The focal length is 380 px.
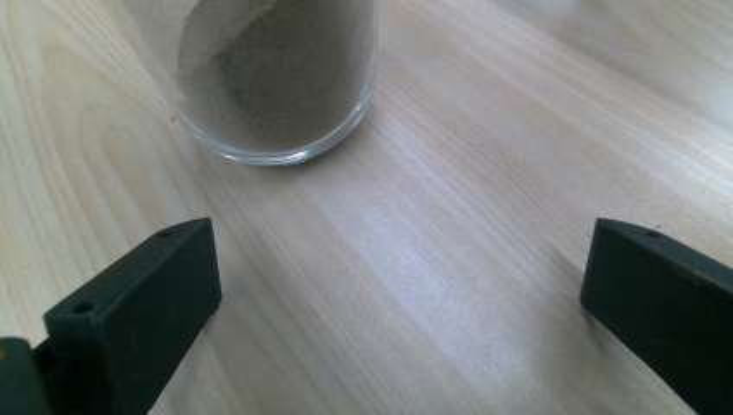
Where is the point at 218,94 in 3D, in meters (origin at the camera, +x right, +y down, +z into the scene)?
(-0.044, -0.033, 0.111)

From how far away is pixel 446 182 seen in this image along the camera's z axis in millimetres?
147

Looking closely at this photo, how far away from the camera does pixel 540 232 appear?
0.137 m

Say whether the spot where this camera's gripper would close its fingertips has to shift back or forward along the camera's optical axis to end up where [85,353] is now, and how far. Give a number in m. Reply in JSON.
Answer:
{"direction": "back", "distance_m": 0.056}

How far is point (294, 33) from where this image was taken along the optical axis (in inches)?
3.89

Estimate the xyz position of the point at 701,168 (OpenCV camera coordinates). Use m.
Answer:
(0.133, -0.015, 0.148)

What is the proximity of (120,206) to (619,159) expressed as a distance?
0.200 m

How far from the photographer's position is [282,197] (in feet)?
0.478

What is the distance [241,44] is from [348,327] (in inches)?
3.53

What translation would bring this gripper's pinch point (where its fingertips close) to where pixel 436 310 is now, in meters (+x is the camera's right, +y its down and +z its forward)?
(0.015, 0.028, 0.013)

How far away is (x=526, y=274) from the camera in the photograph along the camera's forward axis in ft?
0.427

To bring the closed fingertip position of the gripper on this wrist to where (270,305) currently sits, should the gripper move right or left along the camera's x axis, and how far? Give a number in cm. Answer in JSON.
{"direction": "left", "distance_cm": 4.1}

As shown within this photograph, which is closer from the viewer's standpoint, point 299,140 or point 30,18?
point 299,140

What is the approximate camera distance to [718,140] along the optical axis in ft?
0.506

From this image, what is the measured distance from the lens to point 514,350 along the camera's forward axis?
11.9 centimetres

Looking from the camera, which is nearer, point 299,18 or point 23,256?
point 299,18

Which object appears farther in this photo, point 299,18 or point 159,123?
point 159,123

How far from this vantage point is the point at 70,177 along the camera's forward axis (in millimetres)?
152

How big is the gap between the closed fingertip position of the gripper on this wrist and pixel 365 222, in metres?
0.029

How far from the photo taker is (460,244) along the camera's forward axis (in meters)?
0.136

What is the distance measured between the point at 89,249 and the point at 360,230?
100 mm

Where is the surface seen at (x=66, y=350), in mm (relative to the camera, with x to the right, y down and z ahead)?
(-45, 22, 56)

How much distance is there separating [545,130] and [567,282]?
0.216ft

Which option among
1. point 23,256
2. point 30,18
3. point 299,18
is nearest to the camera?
point 299,18

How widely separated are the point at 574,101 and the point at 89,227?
206 millimetres

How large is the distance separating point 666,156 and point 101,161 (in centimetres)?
23.2

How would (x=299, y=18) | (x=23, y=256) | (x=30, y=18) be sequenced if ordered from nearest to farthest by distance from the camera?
(x=299, y=18)
(x=23, y=256)
(x=30, y=18)
